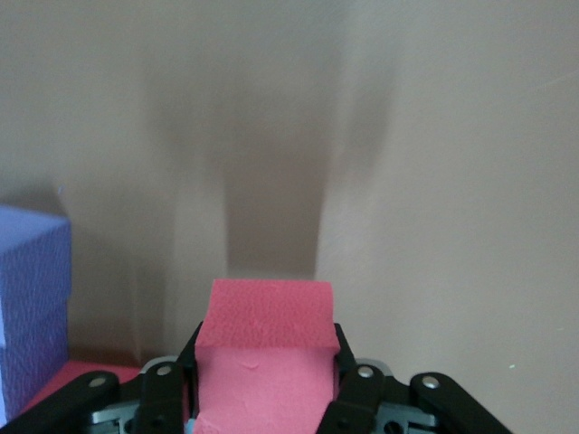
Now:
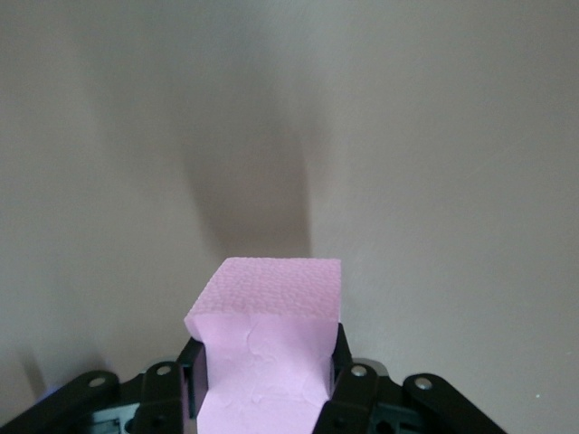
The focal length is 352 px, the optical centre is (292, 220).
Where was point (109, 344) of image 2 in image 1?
[71, 160]
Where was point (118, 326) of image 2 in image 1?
[87, 142]
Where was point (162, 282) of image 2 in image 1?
[154, 102]
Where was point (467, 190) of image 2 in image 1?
[533, 101]
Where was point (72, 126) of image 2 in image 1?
out of view
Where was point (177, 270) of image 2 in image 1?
[176, 93]
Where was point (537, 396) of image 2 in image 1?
[515, 364]
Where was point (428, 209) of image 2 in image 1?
[482, 110]
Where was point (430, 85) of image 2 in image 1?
out of view
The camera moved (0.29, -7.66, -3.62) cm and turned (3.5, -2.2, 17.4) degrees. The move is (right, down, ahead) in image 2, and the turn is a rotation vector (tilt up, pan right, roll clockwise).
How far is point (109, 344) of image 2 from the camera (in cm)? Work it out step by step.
In image 1: (71, 160)
Lens distortion: small
Corrected for the turn = (71, 160) rotated by (-3.5, 2.2, -17.4) degrees = (85, 248)
Parallax in y = 248 - 344 = -96 px
Pixels from centre = 248 - 220 = 28 px
Depth = (focal length * move down - pixels from centre * move ahead) / parallax = (352 * (-7.66) - 28 * (-3.62)) / (-96) = (-2696.32 - (-101.36)) / (-96) = -2594.96 / (-96) = 27.0 cm
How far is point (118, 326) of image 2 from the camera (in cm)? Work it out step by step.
In image 1: (87, 142)
Lens distortion: small
Corrected for the turn = (87, 142) rotated by (-3.5, 2.2, -17.4) degrees = (95, 226)
Parallax in y = 226 - 326 = -100 px
Pixels from centre = 226 - 220 = 6 px
Depth = (focal length * move down - pixels from centre * move ahead) / parallax = (352 * (-7.66) - 6 * (-3.62)) / (-100) = (-2696.32 - (-21.72)) / (-100) = -2674.6 / (-100) = 26.7 cm
